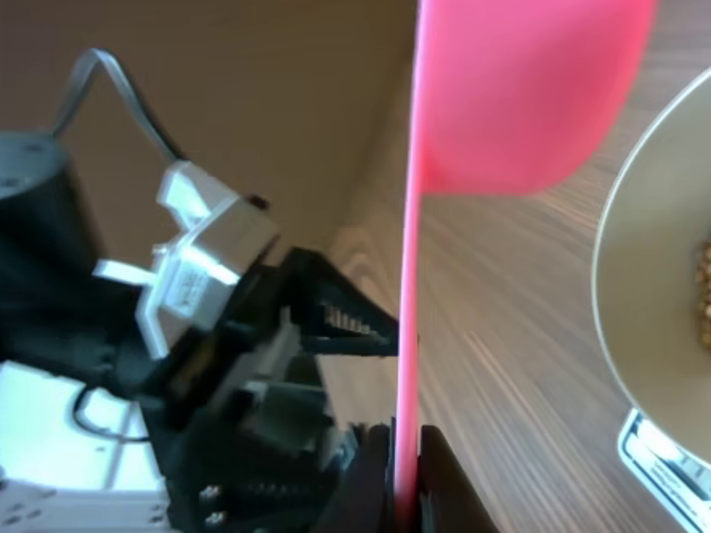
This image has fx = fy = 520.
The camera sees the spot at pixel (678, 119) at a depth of 21.8 cm.
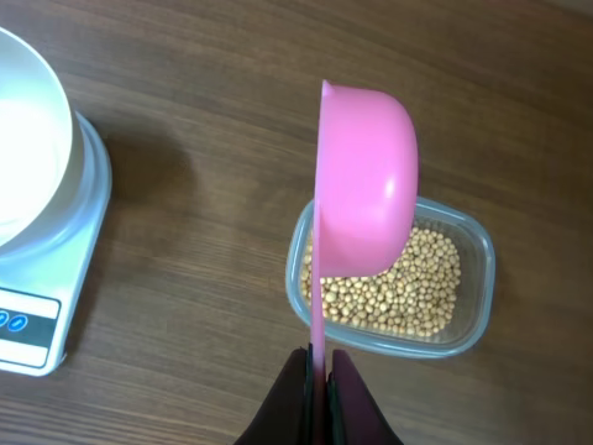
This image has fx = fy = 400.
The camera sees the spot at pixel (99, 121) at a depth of 37.3 cm.
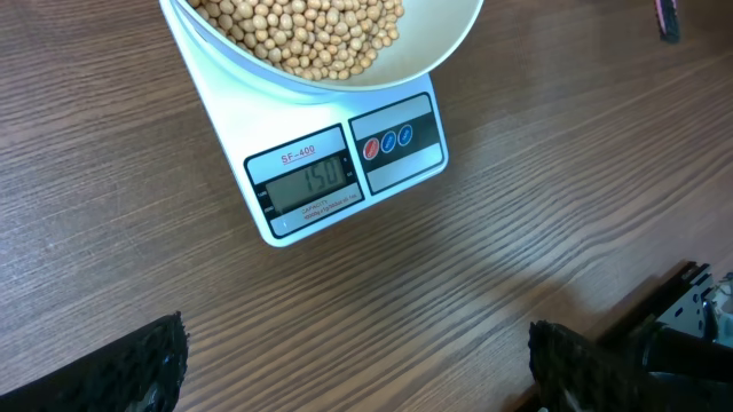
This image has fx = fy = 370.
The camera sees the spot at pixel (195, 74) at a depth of 20.6 cm.
